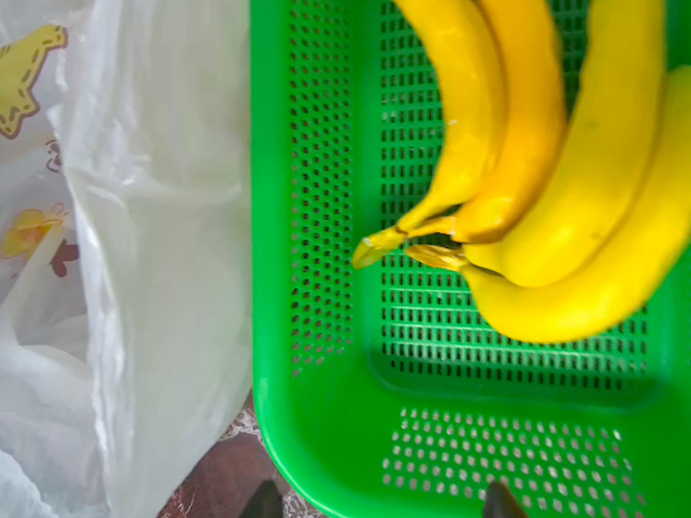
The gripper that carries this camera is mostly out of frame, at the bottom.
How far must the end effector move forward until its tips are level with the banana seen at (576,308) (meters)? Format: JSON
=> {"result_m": 0.116}
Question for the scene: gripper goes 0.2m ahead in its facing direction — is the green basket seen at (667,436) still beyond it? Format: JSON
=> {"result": false}
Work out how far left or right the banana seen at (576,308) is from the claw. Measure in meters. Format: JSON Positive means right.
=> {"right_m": 0.091}
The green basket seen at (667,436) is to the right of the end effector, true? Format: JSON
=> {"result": true}
